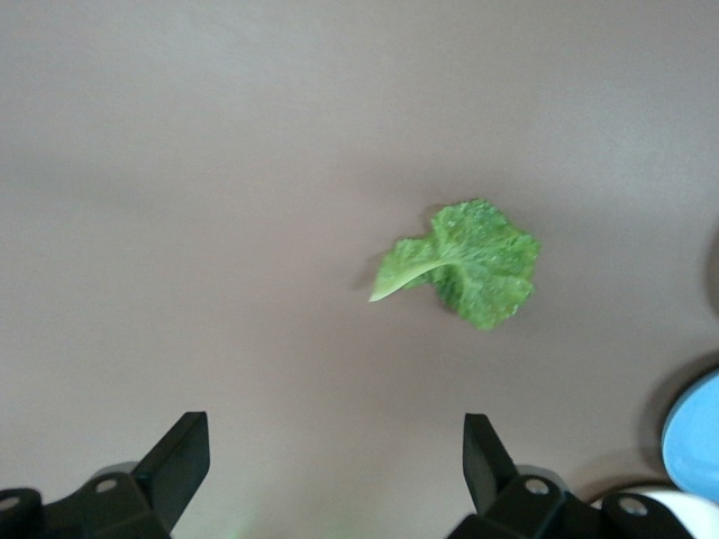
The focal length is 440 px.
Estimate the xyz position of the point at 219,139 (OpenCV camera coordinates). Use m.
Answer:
(-0.138, -0.130, 0.418)

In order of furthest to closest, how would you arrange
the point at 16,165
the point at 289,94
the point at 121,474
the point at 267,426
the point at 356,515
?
the point at 356,515, the point at 267,426, the point at 16,165, the point at 289,94, the point at 121,474

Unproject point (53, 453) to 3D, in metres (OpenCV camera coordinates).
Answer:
(-0.396, 0.229, 0.552)

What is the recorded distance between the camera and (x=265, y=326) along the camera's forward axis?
1.588 ft

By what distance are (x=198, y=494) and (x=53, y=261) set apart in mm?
343

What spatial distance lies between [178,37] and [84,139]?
137 mm

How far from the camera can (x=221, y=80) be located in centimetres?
40.0

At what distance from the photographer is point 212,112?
1.344 ft

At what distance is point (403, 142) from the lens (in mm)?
416

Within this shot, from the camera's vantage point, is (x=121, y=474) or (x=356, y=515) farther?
(x=356, y=515)

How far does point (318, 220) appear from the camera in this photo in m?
0.443

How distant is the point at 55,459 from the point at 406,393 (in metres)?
0.459

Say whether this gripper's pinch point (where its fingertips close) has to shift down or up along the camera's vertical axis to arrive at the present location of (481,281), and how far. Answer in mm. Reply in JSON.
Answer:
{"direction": "up", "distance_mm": 55}

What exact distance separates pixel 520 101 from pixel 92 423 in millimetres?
607

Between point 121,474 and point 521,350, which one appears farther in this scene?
point 521,350

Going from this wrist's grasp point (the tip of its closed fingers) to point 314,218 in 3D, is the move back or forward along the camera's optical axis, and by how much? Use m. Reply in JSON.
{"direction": "forward", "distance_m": 0.278}

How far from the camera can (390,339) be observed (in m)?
0.486

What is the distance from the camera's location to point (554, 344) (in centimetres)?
48.4

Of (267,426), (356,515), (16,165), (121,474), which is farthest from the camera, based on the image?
(356,515)

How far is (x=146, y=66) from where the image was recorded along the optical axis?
397 mm

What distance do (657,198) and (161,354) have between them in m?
0.555

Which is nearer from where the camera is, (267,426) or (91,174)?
(91,174)

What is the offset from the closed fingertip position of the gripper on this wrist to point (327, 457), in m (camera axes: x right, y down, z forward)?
(-0.034, 0.167, 0.379)

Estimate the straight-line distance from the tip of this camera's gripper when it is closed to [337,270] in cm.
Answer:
30.4

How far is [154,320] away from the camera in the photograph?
48.5 centimetres

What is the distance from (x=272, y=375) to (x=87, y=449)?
0.271 m

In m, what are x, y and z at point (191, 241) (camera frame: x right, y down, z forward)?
(-0.179, -0.034, 0.453)
